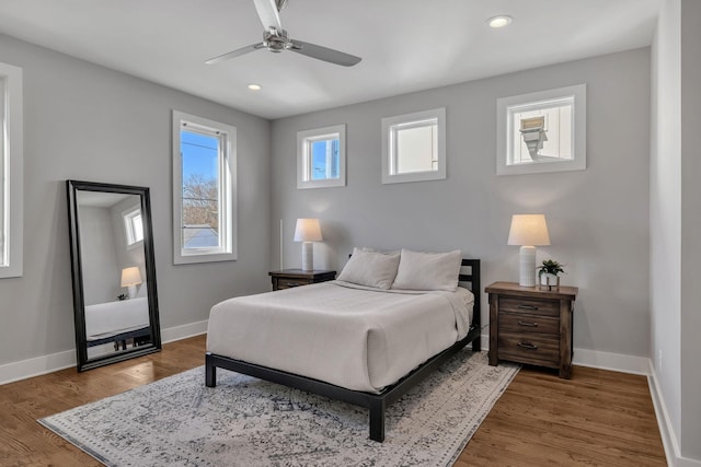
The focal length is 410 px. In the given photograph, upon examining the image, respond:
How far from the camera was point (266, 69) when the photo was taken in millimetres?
3996

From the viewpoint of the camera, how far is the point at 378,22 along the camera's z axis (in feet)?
10.1

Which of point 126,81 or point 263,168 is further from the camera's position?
point 263,168

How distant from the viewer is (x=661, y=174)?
9.06 ft

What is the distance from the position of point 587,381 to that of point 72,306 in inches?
175

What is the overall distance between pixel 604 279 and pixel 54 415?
4.35m

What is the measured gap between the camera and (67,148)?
12.0 feet

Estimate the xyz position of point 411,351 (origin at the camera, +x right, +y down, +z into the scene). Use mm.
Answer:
(403, 784, 2727)

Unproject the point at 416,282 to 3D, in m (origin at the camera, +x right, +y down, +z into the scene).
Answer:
(0.63, 0.47, 3.90)

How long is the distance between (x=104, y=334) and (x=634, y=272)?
4.75 meters

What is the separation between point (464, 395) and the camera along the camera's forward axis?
3029 mm

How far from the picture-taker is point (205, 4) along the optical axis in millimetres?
2826

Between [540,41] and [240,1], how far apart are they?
7.78 ft

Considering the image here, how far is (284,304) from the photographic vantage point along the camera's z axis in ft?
9.82

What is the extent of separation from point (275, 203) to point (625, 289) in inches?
166

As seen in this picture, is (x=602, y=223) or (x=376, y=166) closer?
(x=602, y=223)

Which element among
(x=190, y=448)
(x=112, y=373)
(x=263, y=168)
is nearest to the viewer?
(x=190, y=448)

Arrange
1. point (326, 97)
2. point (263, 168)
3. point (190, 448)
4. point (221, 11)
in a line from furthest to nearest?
1. point (263, 168)
2. point (326, 97)
3. point (221, 11)
4. point (190, 448)

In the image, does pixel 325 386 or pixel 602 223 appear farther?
pixel 602 223

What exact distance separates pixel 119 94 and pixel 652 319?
5160 mm

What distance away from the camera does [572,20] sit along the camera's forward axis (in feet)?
9.93

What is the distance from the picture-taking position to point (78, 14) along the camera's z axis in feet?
9.75

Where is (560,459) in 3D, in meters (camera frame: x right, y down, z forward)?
(1.11, 1.20, 2.18)
